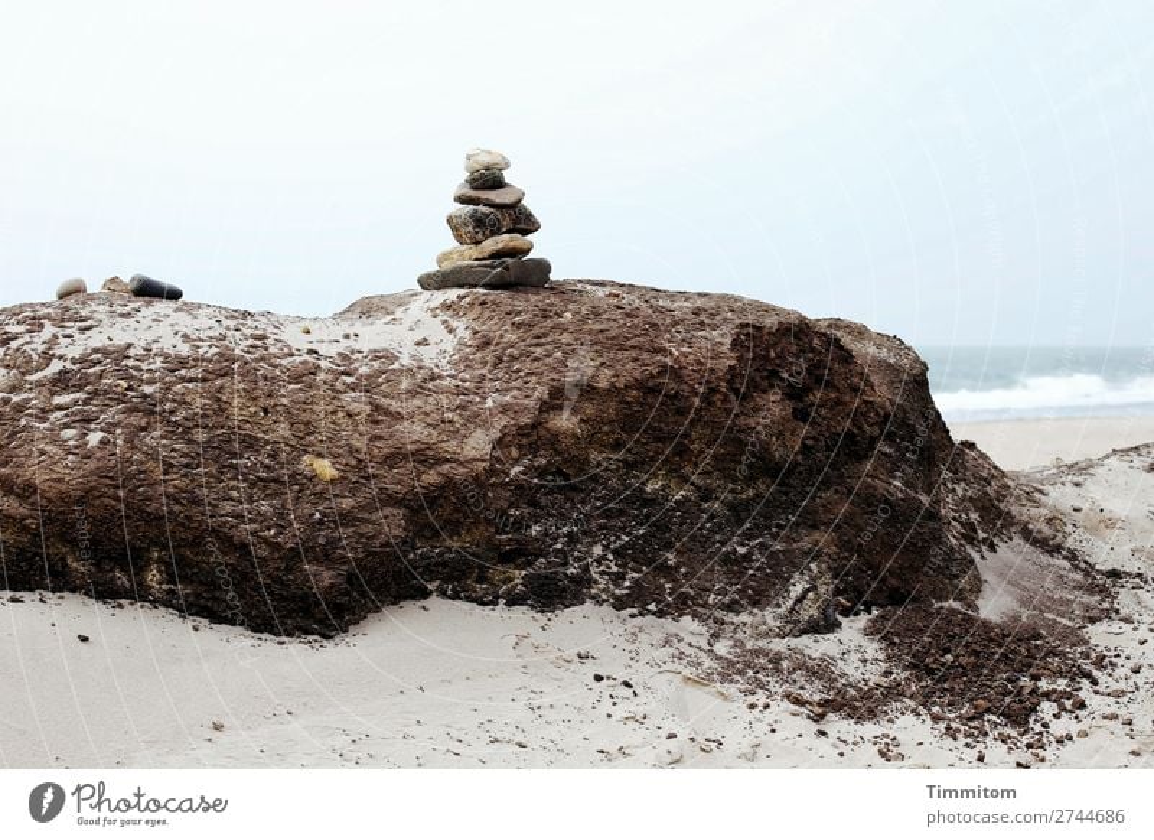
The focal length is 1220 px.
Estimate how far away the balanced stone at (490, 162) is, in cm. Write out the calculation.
Endpoints: (464, 162), (509, 159)
Actual size ~ 38.3 cm
Apparent size = sqrt((509 - 464)**2 + (162 - 159)**2) = 45 px
Distance = focal length * actual size / apparent size = 1220 * 38.3 / 45 = 1038.4 cm
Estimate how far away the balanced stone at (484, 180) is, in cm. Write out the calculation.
Endpoints: (463, 182), (505, 180)
Actual size ~ 35.9 cm
Apparent size = sqrt((505 - 463)**2 + (182 - 180)**2) = 42 px
Distance = focal length * actual size / apparent size = 1220 * 35.9 / 42 = 1042.8 cm
